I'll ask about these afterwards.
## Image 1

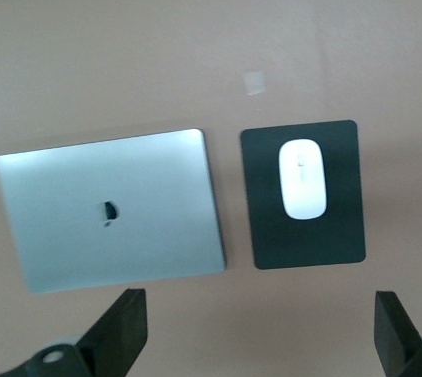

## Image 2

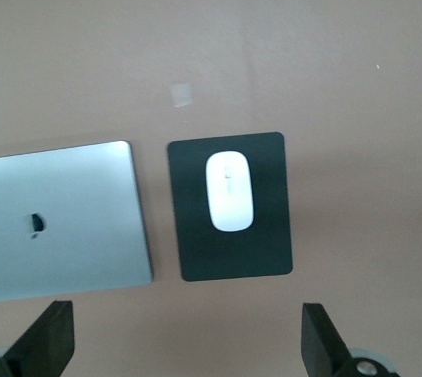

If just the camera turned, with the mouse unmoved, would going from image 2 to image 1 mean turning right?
no
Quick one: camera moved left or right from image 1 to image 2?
right
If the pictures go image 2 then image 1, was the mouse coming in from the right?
no
